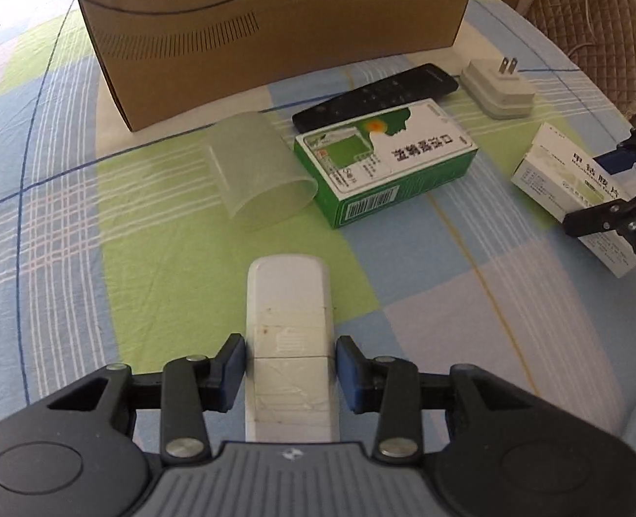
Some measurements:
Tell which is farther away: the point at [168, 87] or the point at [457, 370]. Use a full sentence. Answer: In this photo, of the point at [168, 87] and the point at [457, 370], the more distant one is the point at [168, 87].
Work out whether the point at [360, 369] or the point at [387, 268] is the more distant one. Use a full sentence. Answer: Out of the point at [360, 369] and the point at [387, 268], the one further from the camera is the point at [387, 268].
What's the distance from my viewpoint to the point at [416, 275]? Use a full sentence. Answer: The scene depth at the point at [416, 275] is 21.2 centimeters.
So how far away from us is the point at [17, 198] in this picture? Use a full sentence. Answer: From where the picture was taken, the point at [17, 198] is about 21.0 centimeters away.
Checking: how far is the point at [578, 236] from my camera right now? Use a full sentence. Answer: In this image, the depth of the point at [578, 236] is roughly 21.1 centimeters.
